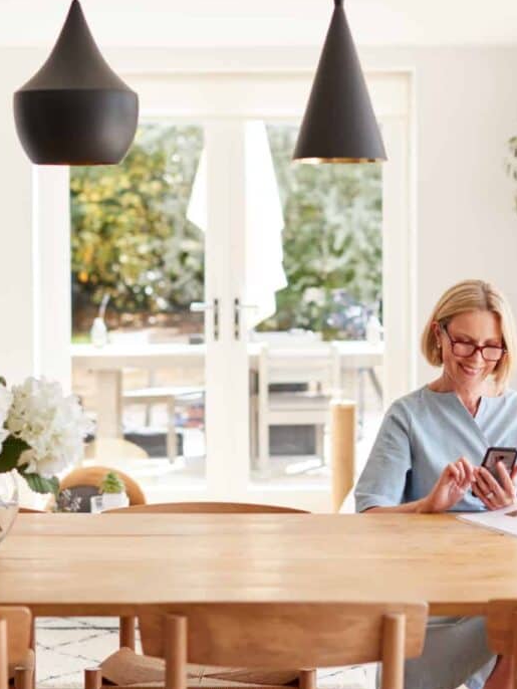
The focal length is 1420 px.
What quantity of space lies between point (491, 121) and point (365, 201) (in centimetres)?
80

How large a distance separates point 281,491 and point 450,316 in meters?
3.88

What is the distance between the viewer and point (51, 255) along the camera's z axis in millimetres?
7208

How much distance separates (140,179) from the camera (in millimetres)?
7345

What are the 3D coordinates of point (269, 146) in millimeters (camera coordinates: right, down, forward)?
(57, -1015, 7289)

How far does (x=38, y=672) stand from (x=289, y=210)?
10.7 feet

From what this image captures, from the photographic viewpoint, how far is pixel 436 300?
692cm

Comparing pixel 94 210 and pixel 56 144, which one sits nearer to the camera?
pixel 56 144

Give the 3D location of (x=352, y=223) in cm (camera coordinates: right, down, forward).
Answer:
(49, -63, 737)

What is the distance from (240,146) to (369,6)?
1.51m

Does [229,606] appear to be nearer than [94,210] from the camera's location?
Yes

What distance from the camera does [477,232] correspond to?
22.9ft

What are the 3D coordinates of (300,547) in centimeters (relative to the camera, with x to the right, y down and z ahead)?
(9, 42, 295)

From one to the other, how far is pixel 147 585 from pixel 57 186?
4883 millimetres

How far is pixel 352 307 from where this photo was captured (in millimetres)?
7381

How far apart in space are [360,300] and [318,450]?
81 cm

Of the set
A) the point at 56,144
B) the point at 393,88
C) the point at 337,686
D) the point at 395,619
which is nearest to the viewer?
the point at 395,619

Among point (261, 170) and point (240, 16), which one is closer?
point (240, 16)

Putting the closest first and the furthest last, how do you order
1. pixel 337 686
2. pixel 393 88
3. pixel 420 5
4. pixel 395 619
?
pixel 395 619
pixel 337 686
pixel 420 5
pixel 393 88

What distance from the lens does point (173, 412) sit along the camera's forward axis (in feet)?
24.2

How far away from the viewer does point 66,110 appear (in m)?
3.26

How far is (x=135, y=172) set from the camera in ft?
24.1

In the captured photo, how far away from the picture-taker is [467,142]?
22.8 ft
